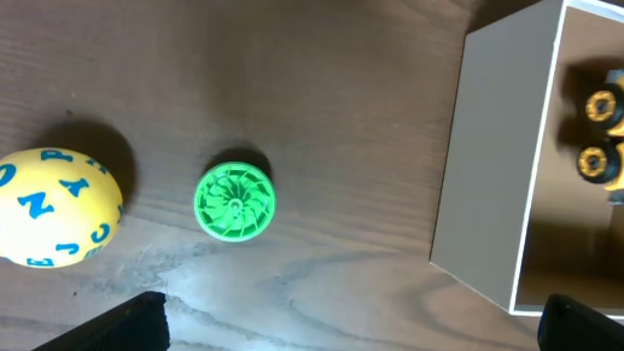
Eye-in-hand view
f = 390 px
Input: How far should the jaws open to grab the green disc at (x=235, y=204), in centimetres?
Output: 5.1 cm
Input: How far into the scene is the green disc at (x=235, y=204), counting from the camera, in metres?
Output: 0.250 m
